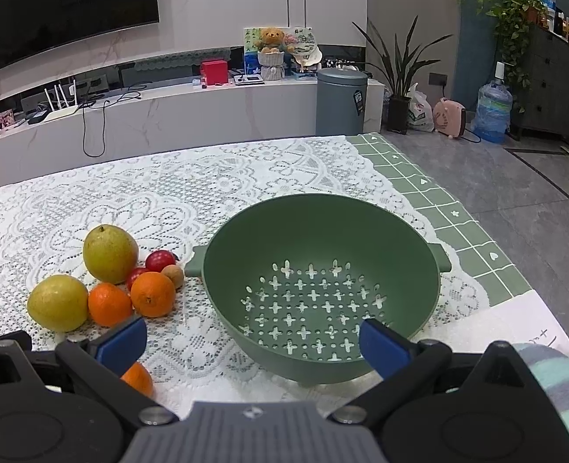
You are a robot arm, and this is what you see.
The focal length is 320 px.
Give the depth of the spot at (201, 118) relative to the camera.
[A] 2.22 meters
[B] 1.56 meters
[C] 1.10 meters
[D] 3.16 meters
B
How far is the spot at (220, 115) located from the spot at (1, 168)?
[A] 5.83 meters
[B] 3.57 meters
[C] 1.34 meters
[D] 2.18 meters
C
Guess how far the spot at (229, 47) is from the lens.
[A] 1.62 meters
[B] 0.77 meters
A
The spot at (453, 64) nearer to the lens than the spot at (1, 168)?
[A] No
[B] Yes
A
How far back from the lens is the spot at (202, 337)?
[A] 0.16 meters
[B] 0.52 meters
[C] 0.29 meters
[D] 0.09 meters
C
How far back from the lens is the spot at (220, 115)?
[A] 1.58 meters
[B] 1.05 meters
A
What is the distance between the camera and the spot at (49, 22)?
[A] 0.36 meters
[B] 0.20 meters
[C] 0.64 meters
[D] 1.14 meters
D
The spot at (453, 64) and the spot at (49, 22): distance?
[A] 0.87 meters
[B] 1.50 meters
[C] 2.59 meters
C
